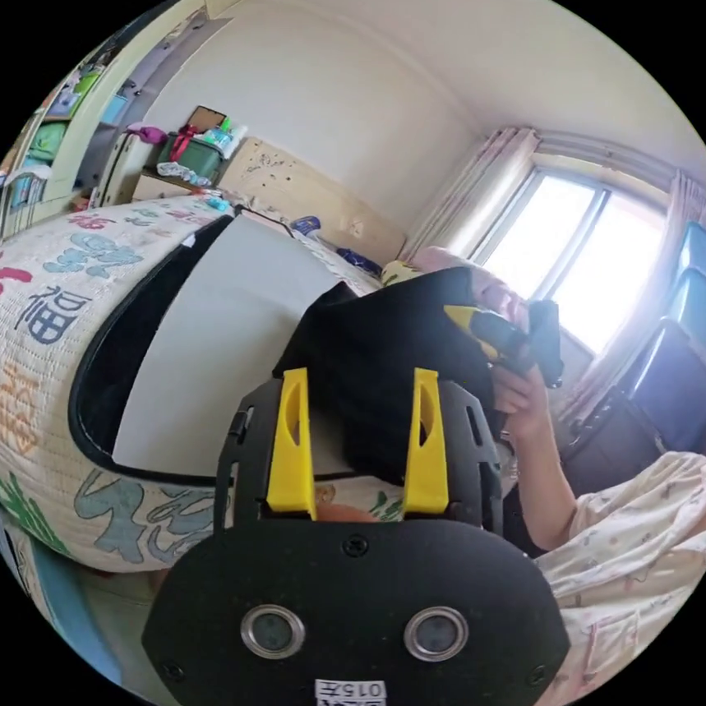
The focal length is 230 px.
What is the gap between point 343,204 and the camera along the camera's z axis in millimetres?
2952

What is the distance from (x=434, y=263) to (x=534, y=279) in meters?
1.40

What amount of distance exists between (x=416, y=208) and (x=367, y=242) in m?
1.06

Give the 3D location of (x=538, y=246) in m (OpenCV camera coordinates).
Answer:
(2.313, -1.373, 2.167)

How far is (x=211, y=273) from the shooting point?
1.083 ft

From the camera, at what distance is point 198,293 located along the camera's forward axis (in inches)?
10.30

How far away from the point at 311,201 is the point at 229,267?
3048 millimetres

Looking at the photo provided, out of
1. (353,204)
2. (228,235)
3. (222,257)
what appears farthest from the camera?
(353,204)

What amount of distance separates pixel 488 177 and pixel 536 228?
0.95 m

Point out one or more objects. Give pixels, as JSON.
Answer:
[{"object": "bed", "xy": [38, 389]}]

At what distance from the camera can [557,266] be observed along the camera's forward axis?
6.456ft

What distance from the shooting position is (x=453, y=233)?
2.68 metres

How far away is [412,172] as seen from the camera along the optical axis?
295.3cm

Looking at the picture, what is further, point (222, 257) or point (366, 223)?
point (366, 223)

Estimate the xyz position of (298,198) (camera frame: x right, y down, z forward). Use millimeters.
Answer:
(-732, -2062, 2664)

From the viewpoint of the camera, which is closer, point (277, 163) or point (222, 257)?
point (222, 257)

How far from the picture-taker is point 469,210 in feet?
8.26

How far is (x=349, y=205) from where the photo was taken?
9.836ft
